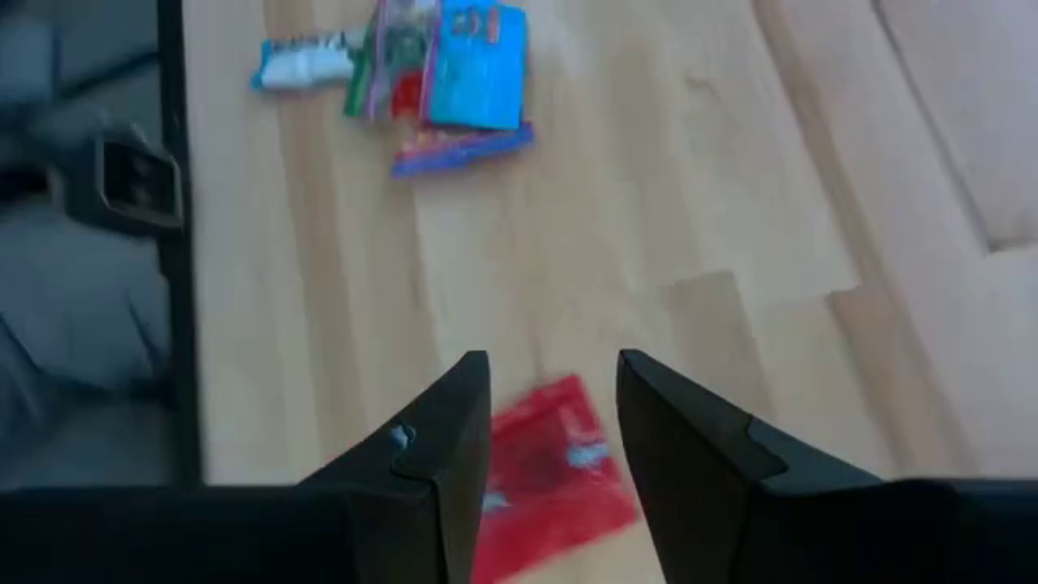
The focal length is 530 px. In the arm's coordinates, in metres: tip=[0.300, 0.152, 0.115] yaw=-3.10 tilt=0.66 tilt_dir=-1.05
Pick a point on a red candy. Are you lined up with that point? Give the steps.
Red candy: at (552, 471)
Spot straight below the gripper: (640, 393)
Offset right in the picture ≈ -0.036 m
Offset up in the picture ≈ -0.031 m
Picture right, in the arm's axes = (cos(yaw), sin(yaw)) = (cos(-3.10), sin(-3.10)) = (-0.999, -0.042)
Picture up, in the arm's axes = (-sin(yaw), cos(yaw)) = (0.042, -0.999)
Move = offset right × picture right + offset up × picture up = -0.036 × (-0.999, -0.042) + (-0.031) × (0.042, -0.999) = (0.035, 0.032) m
Goal = tip + move = (0.300, 0.152) + (0.035, 0.032) = (0.335, 0.184) m
Distance to move = √(0.035² + 0.032²) = 0.047 m
Lined up (within 0.02 m)? 0.047 ≥ 0.02, so no
